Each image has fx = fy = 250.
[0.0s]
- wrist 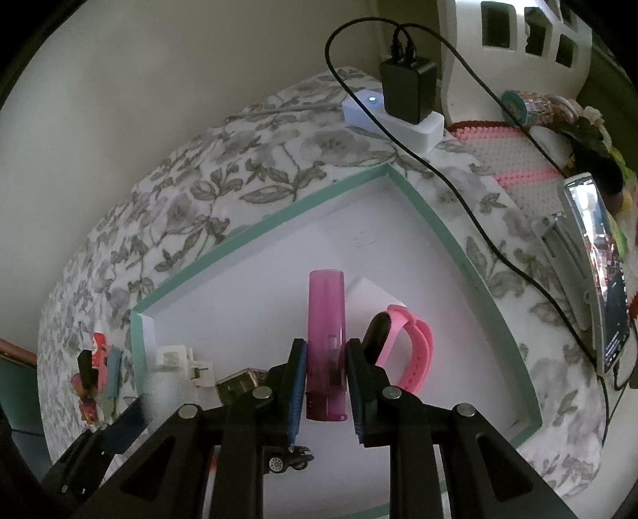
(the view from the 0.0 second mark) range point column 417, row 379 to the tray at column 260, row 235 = 16 cm
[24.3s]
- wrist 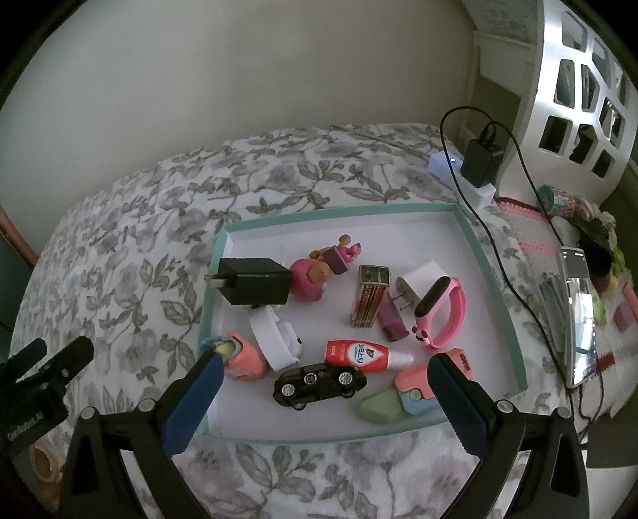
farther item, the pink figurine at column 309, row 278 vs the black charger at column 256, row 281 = The pink figurine
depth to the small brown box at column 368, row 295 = 17 cm
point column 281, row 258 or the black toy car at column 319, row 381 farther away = Point column 281, row 258
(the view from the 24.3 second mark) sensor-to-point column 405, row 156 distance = 37 cm
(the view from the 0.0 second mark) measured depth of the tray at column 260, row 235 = 20 cm
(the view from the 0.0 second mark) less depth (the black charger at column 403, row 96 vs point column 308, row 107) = The black charger at column 403, row 96
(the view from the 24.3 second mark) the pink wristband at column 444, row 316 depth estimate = 22 cm
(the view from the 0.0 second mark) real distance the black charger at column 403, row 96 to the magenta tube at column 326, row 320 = 21 cm
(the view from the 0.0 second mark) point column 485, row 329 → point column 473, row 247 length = 7 cm
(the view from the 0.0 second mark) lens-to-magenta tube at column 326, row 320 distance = 12 cm
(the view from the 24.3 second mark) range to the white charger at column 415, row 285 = 21 cm
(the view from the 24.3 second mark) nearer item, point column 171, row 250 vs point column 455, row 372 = Point column 455, row 372
